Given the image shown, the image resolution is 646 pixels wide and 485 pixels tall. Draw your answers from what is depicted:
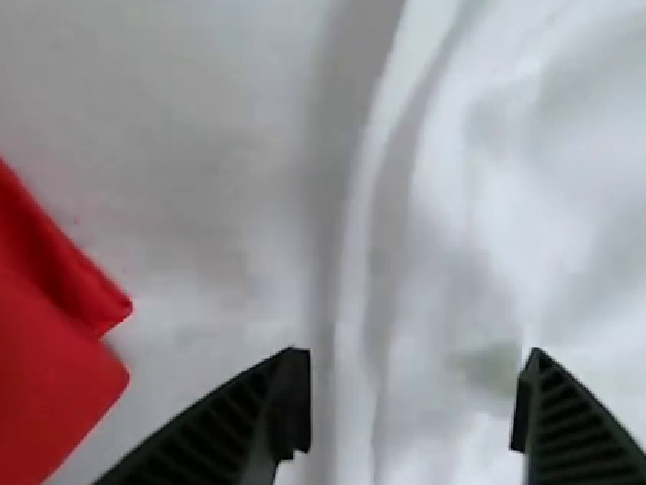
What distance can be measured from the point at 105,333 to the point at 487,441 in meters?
0.078

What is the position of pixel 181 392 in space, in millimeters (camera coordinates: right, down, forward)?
(-28, 30, 138)

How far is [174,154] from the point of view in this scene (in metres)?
0.121

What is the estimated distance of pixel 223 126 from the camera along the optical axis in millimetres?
119

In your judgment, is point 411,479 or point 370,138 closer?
point 370,138

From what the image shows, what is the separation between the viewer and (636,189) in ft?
0.406

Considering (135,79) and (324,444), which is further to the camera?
(324,444)

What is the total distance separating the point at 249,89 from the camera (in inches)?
4.61

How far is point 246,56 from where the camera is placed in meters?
0.115

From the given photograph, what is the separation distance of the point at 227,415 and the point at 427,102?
0.061m

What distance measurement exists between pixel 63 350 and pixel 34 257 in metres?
0.017

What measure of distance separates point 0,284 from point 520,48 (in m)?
0.090

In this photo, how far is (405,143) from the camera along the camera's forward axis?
0.119 metres

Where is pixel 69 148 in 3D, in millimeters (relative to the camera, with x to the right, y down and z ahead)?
(-43, -16, 120)

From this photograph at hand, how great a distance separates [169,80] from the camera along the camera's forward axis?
0.382ft

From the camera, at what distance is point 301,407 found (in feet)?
0.389

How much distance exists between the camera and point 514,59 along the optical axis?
4.54 inches

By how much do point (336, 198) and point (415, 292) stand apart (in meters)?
0.022

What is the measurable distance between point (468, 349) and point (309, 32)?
64 mm

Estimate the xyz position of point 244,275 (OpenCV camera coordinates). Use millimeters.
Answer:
(-15, 6, 129)

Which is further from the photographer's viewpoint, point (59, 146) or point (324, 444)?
point (324, 444)
